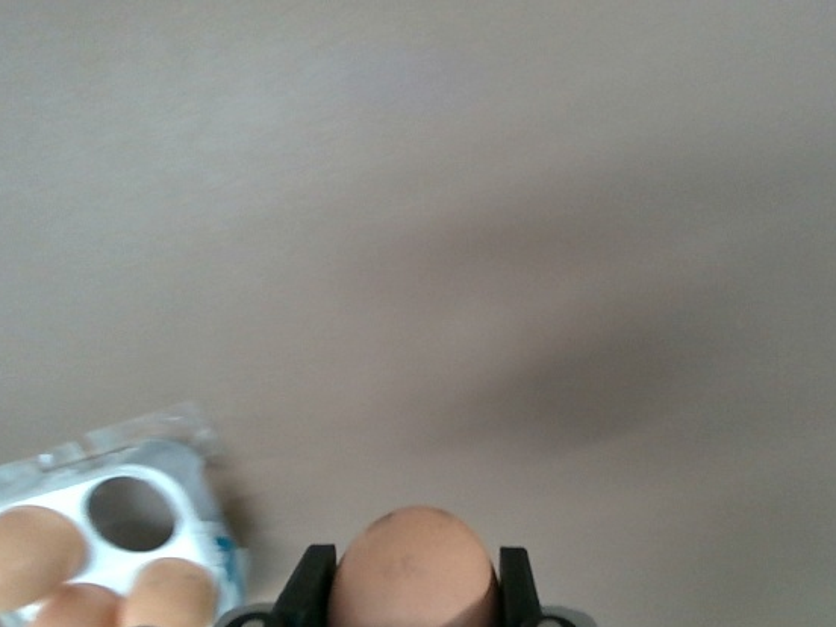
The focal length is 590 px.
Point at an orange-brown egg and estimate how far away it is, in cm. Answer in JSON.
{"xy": [28, 549], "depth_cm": 24.2}
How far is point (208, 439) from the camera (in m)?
0.285
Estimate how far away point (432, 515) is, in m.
0.160
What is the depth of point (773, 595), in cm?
34.4
